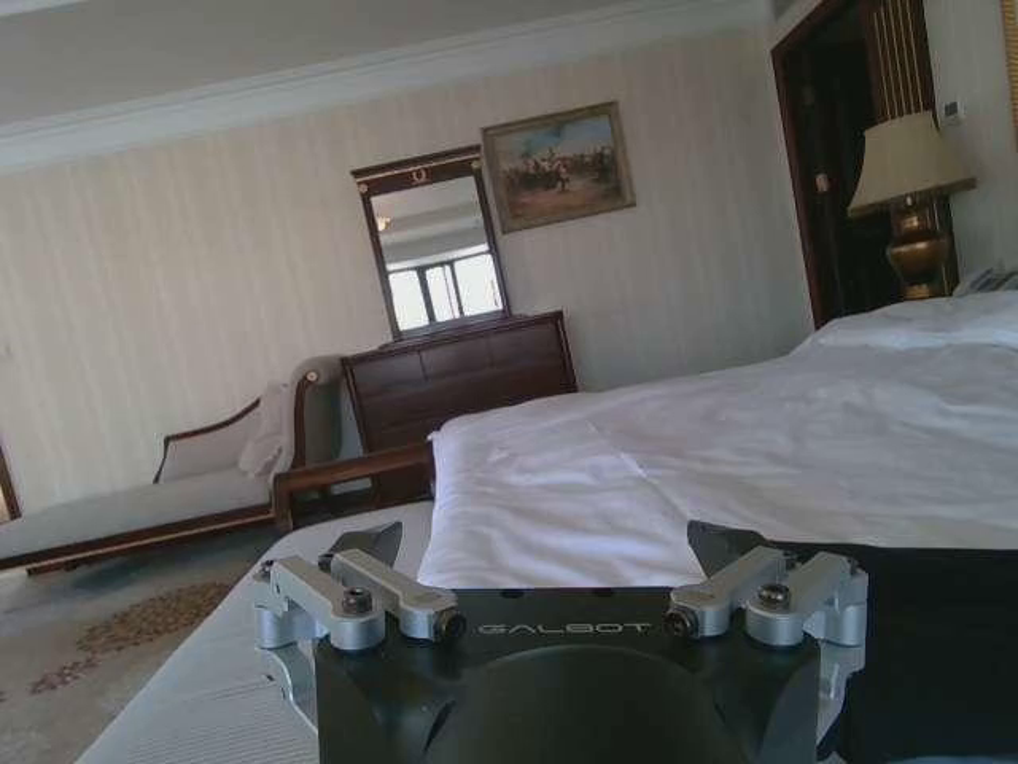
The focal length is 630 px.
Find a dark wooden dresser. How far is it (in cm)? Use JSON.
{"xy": [411, 385], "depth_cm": 319.7}
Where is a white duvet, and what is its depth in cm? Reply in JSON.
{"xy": [875, 436], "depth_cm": 80.5}
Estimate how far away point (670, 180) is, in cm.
369.5
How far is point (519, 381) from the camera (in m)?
3.233
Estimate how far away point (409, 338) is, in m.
3.616
